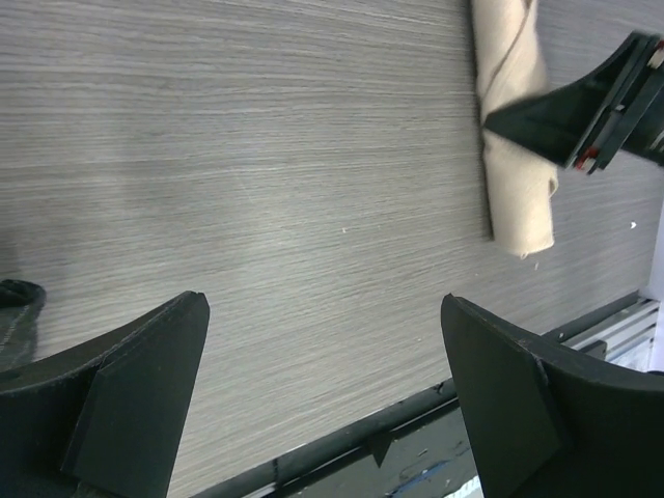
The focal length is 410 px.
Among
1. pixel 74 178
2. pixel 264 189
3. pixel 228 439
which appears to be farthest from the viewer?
pixel 228 439

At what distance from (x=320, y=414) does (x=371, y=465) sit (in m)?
0.09

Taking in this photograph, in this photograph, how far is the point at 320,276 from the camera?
310 mm

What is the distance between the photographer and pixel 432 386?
0.41 metres

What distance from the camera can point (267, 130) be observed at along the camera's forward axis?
0.27m

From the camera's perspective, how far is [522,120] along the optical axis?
34.3 centimetres

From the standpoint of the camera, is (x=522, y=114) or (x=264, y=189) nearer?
(x=264, y=189)

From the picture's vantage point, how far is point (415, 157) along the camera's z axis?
0.34 metres

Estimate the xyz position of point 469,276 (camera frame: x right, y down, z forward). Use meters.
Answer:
(0.137, 0.025, 0.409)

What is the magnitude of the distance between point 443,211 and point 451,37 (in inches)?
5.71

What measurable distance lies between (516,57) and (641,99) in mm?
95

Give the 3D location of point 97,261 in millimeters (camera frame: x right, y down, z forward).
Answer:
(-132, 6, 226)

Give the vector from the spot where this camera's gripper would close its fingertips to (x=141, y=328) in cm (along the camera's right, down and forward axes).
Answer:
(-4.5, 0.1, -4.8)

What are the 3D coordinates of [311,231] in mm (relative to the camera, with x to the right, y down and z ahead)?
(-16, -14, 298)

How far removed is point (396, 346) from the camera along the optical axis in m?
0.37

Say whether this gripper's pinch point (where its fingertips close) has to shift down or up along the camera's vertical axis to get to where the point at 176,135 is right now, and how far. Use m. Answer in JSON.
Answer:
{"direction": "up", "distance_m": 0.086}

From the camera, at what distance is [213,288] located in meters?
0.27

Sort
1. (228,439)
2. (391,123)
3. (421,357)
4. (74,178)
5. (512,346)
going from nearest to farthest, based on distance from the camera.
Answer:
1. (512,346)
2. (74,178)
3. (228,439)
4. (391,123)
5. (421,357)

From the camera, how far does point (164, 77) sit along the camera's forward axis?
22.6 centimetres

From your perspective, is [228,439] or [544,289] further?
[544,289]

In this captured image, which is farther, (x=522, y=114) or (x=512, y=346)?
(x=522, y=114)

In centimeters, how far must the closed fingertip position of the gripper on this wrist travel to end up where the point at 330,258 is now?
16.3

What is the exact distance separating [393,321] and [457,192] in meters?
0.13

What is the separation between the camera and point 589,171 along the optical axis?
319mm

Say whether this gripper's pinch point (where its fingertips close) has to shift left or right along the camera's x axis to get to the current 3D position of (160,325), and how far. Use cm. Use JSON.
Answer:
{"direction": "left", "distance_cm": 4.2}

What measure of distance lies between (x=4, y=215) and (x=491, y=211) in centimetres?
37.6

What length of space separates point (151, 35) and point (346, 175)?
15.1 cm
